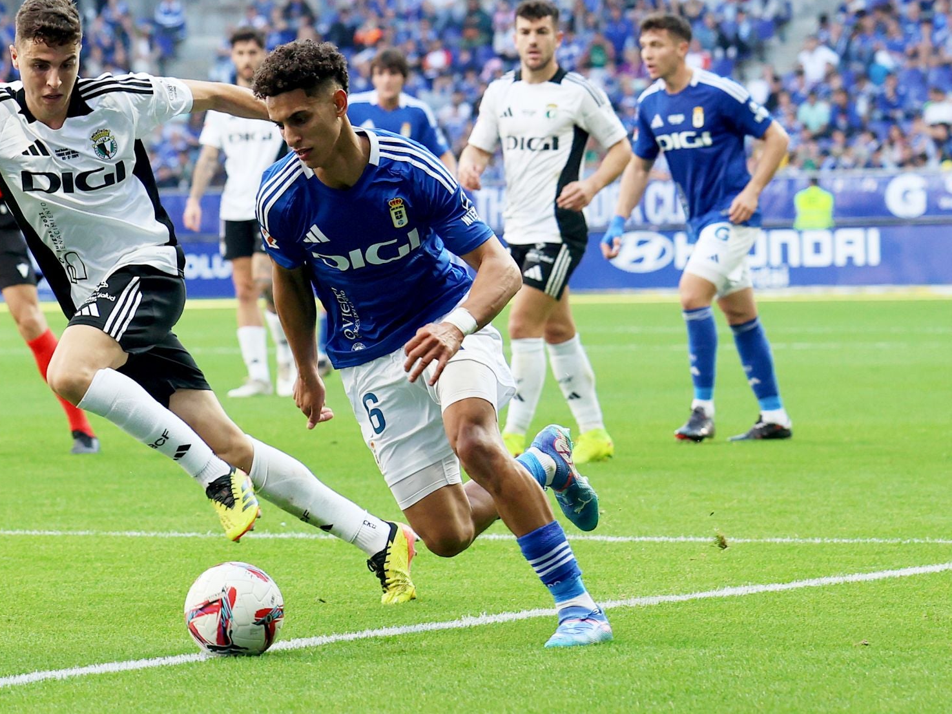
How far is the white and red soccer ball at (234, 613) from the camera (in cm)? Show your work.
Edge pixels: (184, 608), (284, 608)
Physical size ≈ 29.3 cm
Size in the image = 284 - 184 = 100 px
Focal length ≈ 3490 px
Distance = focal length * physical size / size in the image = 3490 * 29.3 / 100 = 1022.6 cm
